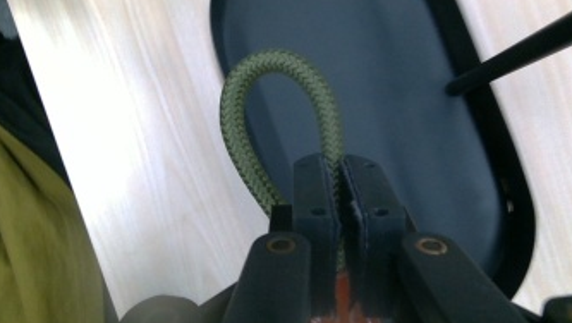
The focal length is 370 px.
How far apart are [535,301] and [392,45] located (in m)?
0.21

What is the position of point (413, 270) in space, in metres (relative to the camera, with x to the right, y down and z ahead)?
(0.022, 0.019, 0.064)

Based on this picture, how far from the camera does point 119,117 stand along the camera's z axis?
0.888 ft

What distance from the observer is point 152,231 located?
270 mm

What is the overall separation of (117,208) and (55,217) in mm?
99

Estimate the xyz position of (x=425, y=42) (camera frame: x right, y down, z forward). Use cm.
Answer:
(9.7, -8.3, 25.5)

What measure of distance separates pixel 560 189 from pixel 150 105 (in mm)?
296

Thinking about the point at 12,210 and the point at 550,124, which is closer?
the point at 550,124

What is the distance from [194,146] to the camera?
0.877 feet

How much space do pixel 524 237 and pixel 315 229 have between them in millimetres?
217

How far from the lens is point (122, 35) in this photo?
27.0 cm

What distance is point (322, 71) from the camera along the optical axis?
0.26m

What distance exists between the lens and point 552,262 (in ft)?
0.83

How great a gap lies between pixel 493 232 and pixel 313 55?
0.578 ft

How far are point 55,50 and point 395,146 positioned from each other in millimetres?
252

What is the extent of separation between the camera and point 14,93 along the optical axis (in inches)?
13.99

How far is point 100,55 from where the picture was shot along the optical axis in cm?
27.1

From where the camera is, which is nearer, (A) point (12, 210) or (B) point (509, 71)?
(B) point (509, 71)

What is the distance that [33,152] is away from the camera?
1.145ft

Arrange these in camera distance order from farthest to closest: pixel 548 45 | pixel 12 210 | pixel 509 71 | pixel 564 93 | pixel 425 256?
pixel 12 210 > pixel 564 93 > pixel 509 71 > pixel 548 45 > pixel 425 256

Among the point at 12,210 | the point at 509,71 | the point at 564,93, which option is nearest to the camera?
the point at 509,71

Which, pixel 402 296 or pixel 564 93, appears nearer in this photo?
pixel 402 296

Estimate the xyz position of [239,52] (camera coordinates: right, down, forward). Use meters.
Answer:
(-0.032, -0.077, 0.264)
